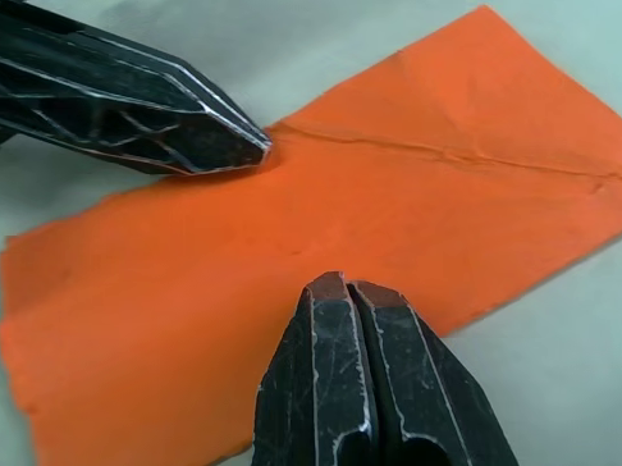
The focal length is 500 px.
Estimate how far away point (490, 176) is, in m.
0.115
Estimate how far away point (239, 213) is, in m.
0.121
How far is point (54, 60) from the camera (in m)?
0.111
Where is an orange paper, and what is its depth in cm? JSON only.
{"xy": [457, 172], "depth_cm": 11.7}
